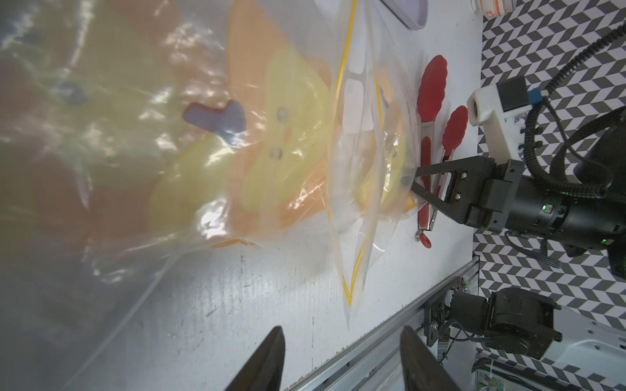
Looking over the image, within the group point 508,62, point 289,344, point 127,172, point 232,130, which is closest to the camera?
point 127,172

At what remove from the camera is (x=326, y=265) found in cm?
20.3

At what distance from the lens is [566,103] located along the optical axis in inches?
20.41

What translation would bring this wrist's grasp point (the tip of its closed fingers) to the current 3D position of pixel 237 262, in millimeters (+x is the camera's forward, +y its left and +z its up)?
(44, 56, 16)

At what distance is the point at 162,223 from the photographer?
10.4 centimetres

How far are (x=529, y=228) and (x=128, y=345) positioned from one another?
33.4 centimetres

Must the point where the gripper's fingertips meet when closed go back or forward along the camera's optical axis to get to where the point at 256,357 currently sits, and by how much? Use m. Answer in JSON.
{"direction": "back", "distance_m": 0.022}

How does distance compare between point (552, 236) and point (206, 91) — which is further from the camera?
point (552, 236)

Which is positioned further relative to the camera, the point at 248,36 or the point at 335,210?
the point at 335,210

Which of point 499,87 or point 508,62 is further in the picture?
point 508,62

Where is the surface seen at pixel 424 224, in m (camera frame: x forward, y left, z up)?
(0.334, -0.149, -0.027)

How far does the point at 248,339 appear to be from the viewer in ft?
0.478

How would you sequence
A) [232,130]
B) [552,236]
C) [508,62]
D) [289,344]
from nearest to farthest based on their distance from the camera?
[232,130] < [289,344] < [552,236] < [508,62]

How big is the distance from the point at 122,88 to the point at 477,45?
2.594 ft

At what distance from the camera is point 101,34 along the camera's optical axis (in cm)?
8.4

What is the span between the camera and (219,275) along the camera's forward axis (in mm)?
131

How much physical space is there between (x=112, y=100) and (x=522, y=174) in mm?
303

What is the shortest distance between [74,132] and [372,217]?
224mm

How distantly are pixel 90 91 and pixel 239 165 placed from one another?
0.195ft

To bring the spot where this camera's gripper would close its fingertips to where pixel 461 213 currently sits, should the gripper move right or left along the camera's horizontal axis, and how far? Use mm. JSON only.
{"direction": "right", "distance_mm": 144}

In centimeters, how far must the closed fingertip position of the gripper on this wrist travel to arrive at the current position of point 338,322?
13.7

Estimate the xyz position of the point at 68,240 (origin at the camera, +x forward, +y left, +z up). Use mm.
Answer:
(85, 101, -13)

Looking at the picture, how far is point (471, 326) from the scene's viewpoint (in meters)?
0.342

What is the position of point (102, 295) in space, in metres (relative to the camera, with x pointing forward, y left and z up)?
(0.094, 0.097, -0.036)

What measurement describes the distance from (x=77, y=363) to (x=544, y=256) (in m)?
0.772

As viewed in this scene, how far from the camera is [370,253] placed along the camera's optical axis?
0.256 meters

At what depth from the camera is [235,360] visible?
5.48 inches
